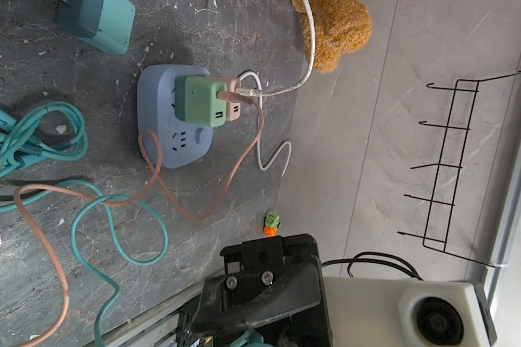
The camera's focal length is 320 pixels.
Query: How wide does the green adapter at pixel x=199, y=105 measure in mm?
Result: 50 mm.
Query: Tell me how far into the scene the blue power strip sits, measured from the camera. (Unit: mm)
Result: 325 mm.
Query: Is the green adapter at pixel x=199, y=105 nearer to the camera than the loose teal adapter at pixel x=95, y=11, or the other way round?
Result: The loose teal adapter.
